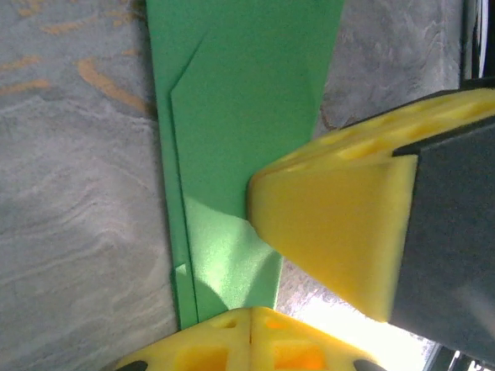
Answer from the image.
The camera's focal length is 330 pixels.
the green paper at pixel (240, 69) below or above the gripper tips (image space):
Above.
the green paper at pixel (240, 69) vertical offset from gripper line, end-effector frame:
Up 6.6cm.
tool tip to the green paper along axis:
1.7cm.
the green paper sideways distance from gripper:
Left 0.2cm.
